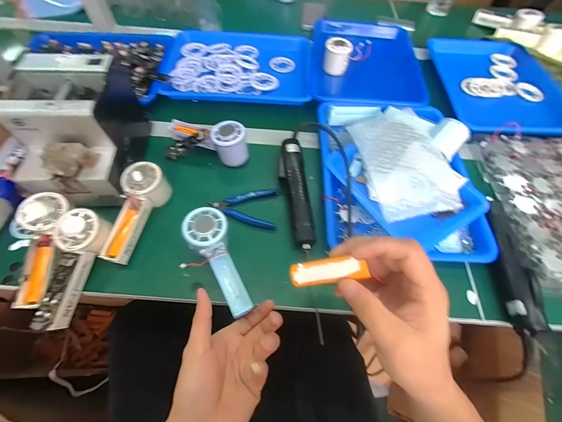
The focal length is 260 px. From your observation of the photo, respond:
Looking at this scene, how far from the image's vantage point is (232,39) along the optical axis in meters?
0.674

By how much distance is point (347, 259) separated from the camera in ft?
0.764

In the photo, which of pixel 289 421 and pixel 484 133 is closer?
pixel 289 421

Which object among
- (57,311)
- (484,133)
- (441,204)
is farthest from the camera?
(484,133)

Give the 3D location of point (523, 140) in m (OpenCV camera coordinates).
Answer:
(0.482, -0.139, 0.523)

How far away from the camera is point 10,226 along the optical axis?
1.302 feet

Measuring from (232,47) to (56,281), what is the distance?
2.041 feet

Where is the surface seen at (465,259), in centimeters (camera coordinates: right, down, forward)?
(28.5, 7.6, 40.9)

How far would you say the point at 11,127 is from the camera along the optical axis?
34.5 centimetres

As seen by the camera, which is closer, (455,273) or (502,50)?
(455,273)

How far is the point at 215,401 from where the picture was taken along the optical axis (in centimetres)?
26.4

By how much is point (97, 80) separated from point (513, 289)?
644 mm

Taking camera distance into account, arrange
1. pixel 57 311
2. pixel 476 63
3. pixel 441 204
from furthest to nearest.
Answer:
pixel 476 63
pixel 441 204
pixel 57 311

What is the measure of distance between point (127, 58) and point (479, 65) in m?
0.845

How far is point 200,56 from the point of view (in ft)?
2.081

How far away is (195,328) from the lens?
0.945 ft

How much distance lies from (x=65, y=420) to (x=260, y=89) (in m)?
0.980

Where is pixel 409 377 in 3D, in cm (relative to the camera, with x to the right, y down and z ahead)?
(10.4, 13.4, 21.2)

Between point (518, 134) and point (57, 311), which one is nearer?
point (57, 311)

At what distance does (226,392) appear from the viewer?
0.902 feet

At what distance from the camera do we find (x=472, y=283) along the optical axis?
392 millimetres

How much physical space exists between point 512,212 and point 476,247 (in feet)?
0.325

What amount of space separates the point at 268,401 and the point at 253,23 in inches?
37.86
